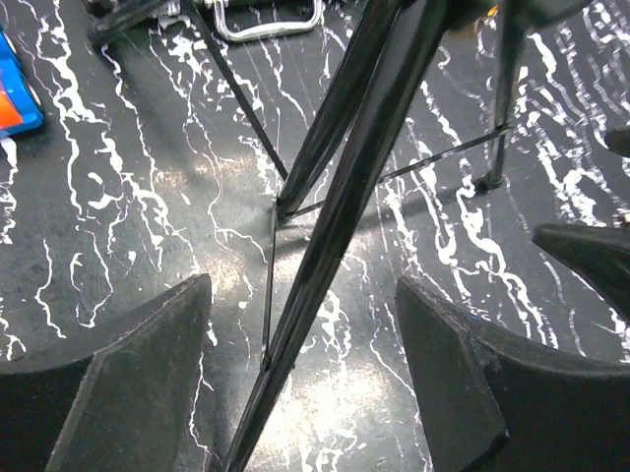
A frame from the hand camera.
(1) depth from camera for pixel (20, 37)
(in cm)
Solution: 30.8 cm
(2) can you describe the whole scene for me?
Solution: a black stand with long legs and thin braces stands on a dark, shiny surface covered in white marbled veins. two dark gripper fingers come in from the bottom of the view, and more dark shapes poke in at the right edge. there's a blue and orange object at the left edge and a pale looped piece near the top.
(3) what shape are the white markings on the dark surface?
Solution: thin, wavy, branching lines
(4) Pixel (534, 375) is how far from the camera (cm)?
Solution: 6.1 cm
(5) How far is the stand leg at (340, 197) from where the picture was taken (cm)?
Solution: 11.9 cm
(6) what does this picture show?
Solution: a close view from above of a black stand's legs on a dark marbled surface, with gripper fingers in the foreground.
